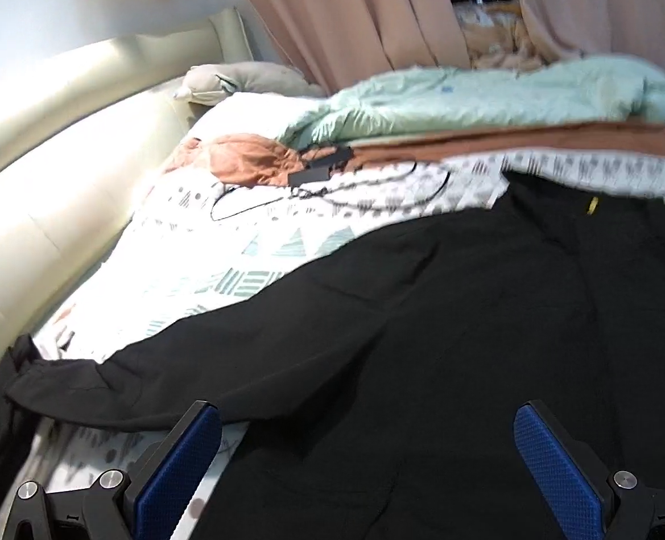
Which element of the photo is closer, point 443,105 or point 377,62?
point 443,105

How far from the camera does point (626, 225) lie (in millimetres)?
320

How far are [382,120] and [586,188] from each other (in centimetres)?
52.2

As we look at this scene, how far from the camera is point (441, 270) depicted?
35.8 centimetres

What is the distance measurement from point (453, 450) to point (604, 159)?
56.1cm

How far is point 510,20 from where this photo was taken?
91.7 centimetres

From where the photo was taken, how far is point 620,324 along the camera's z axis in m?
0.222

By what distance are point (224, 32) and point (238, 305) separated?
4.809 ft

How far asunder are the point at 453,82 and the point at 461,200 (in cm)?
75.5

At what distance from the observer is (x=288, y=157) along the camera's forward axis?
2.669ft

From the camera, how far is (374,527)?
0.178 metres

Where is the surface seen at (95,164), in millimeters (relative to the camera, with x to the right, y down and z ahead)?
(-672, -314, 798)

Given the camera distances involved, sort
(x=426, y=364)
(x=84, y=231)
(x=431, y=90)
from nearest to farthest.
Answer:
(x=426, y=364) < (x=84, y=231) < (x=431, y=90)

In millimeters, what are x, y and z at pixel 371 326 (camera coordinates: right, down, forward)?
(35, 52, 316)

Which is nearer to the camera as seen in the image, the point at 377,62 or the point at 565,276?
the point at 565,276

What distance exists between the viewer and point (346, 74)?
1.300 m

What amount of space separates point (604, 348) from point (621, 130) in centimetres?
66.7

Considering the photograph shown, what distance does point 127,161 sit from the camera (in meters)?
0.891

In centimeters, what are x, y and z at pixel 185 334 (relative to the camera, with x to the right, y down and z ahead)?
(-18.2, 7.5, 40.2)

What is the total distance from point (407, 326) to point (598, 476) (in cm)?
25.6

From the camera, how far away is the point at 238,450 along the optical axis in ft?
0.809

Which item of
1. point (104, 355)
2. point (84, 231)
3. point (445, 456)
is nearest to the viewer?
point (445, 456)

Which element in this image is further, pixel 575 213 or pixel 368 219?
pixel 368 219
